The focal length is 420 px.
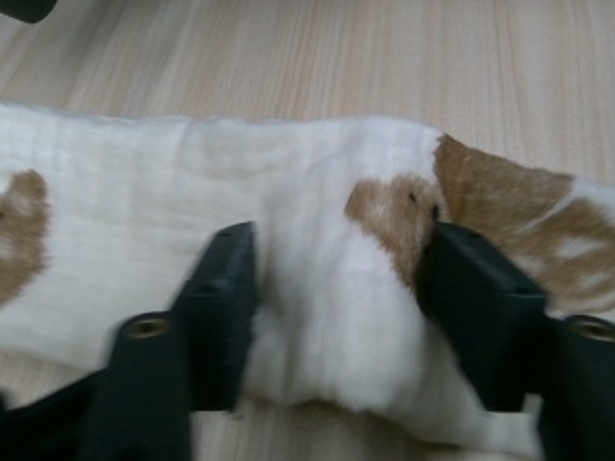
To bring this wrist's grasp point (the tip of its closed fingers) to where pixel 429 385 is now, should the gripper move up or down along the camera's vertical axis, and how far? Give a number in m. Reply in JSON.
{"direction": "down", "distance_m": 0.023}

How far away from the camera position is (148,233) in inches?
3.92

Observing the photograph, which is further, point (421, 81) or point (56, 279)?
point (421, 81)

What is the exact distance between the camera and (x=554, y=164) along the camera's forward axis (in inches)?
5.20

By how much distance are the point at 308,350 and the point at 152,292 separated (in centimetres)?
4.0

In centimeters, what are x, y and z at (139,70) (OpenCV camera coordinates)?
(-6.0, -5.8, 14.9)

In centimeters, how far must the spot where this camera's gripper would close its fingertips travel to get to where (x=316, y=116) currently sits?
5.4

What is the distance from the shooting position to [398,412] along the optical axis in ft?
0.270

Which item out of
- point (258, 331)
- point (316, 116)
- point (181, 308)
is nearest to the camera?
point (181, 308)

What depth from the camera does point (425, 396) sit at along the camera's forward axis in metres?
0.083

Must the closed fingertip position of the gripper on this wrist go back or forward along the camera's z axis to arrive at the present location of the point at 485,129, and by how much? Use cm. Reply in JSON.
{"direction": "forward", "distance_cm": 2.4}

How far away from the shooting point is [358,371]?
0.078m

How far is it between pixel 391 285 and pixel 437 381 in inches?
0.87

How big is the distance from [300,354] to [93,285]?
5.1 centimetres

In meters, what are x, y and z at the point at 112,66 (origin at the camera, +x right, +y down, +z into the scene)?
(-0.071, -0.059, 0.150)

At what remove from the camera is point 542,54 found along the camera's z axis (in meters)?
0.152

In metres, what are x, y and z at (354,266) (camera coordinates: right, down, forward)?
(0.009, 0.007, 0.083)

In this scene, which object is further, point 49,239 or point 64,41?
point 64,41

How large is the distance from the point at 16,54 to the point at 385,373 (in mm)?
170

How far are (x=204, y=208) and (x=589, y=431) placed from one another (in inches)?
3.25

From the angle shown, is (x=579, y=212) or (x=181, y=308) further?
(x=579, y=212)

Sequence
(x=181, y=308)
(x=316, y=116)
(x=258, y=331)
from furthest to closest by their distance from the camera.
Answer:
1. (x=316, y=116)
2. (x=258, y=331)
3. (x=181, y=308)

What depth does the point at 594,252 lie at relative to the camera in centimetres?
9.4

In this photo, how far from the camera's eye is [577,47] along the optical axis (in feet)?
0.506

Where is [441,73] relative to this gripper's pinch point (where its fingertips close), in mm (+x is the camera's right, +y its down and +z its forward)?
(38, -63, 35)

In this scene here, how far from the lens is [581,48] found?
0.504 ft

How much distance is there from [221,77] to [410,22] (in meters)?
0.075
